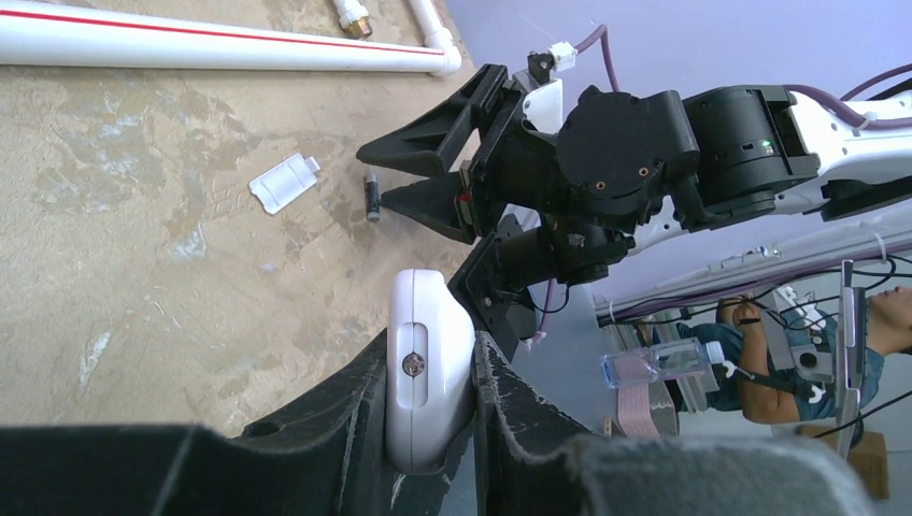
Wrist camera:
| the remote control at (x=430, y=371) span across | 0.021 m. |
| the remote control at (x=430, y=371) max extent | 0.052 m. |
| camera depth of the remote control at (x=430, y=371) | 0.113 m. |
